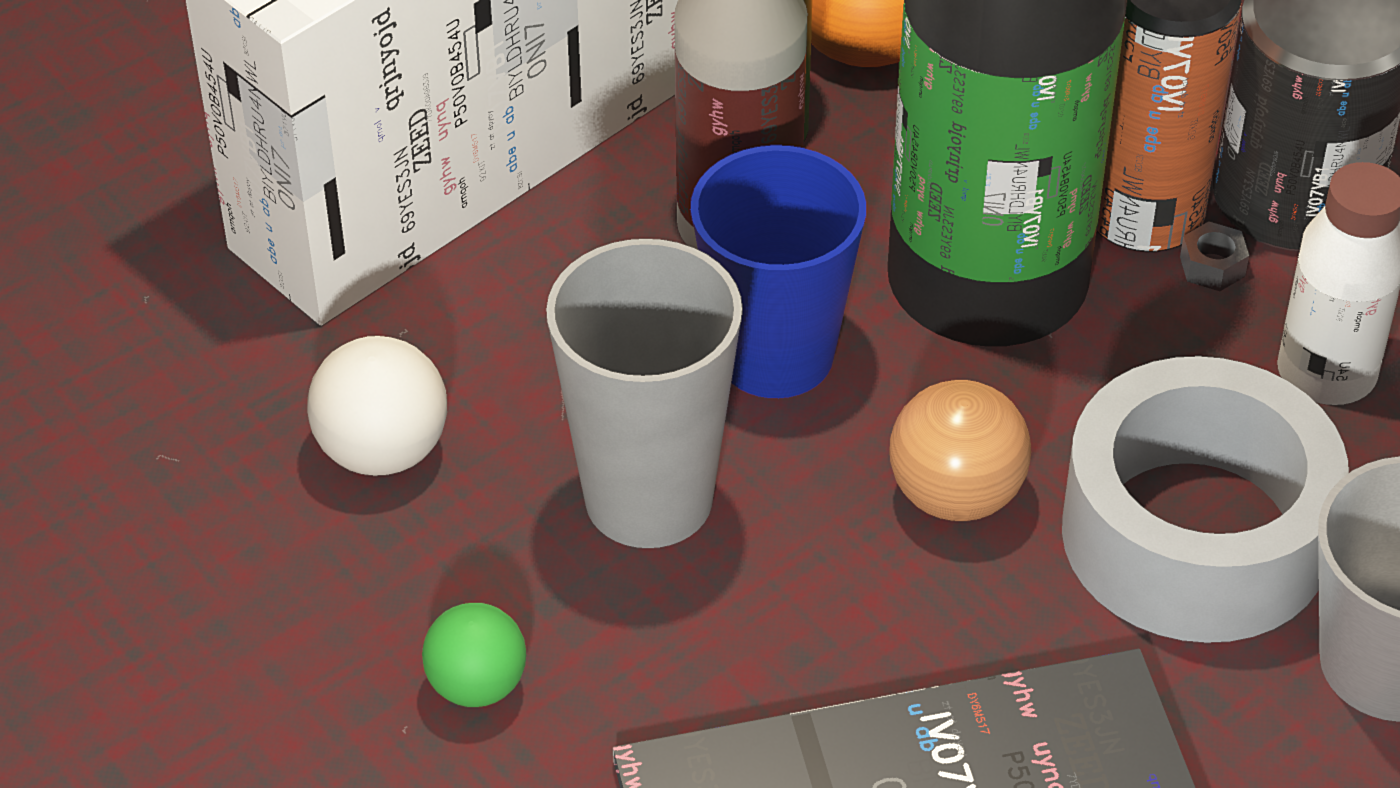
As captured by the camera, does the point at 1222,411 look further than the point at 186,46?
No

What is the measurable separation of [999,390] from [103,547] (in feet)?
1.23

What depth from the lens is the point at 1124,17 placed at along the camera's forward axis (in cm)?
121.4

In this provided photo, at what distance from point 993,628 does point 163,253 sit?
1.336 ft

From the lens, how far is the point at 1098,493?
1194mm

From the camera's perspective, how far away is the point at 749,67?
125.5cm

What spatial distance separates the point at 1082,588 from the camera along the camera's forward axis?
1.22 metres

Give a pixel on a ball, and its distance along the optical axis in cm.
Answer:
[474,654], 115.9 cm

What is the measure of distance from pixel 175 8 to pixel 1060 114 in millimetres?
465

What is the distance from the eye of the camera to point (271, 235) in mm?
1306

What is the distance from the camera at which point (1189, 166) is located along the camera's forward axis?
1306 mm

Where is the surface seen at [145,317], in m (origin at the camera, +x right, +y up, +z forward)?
(-0.239, 0.033, 1.323)

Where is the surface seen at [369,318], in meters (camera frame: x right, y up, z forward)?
(-0.142, 0.032, 1.322)

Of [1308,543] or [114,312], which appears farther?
[114,312]

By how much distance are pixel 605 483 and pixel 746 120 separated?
173mm

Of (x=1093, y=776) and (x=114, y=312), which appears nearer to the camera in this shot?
(x=1093, y=776)

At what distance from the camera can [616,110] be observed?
1387 millimetres

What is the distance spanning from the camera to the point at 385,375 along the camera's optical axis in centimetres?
122.7
